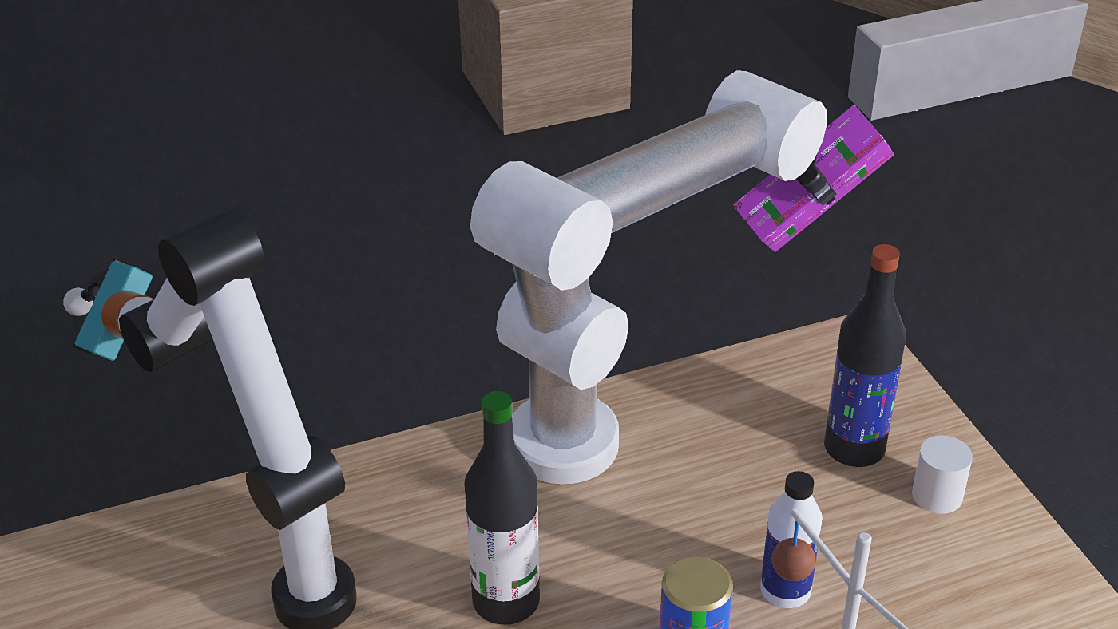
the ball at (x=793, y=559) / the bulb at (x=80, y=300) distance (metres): 0.93
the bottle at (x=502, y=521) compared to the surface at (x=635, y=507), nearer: bottle at (x=502, y=521)
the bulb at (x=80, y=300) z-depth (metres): 1.87
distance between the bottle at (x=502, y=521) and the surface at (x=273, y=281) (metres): 1.87
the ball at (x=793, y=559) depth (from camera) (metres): 1.49
